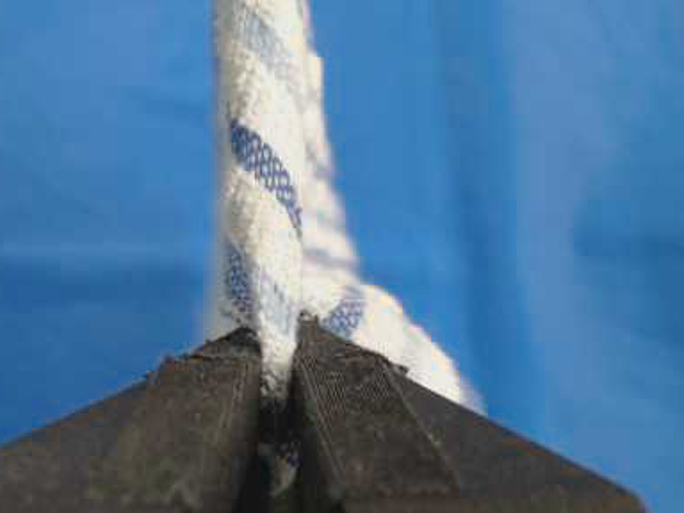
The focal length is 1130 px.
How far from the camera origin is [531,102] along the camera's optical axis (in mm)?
575

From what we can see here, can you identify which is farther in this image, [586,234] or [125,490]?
[586,234]

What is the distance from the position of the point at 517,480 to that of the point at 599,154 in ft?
1.590

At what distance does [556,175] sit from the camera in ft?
1.826

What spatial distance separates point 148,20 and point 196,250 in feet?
0.445

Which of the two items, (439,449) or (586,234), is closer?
(439,449)

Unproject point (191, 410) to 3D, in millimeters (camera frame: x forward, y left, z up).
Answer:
(117, 16, -16)

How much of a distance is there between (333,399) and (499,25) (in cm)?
49.8

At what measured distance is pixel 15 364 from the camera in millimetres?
498

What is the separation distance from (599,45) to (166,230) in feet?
0.793

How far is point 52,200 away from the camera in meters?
0.536

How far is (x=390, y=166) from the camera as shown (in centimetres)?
55.5

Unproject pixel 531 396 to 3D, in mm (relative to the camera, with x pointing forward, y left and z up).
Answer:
(504, -84, -62)

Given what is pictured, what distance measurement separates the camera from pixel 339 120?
0.564 metres

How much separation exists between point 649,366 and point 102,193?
0.870 feet

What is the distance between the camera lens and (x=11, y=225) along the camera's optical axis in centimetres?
52.9

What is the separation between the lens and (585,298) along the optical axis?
1.732 ft

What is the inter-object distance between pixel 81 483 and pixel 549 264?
455mm

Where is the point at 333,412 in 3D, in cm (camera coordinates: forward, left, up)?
(11.7, 0.1, -1.6)

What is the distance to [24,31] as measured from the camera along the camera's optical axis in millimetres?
578

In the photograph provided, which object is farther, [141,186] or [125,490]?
[141,186]
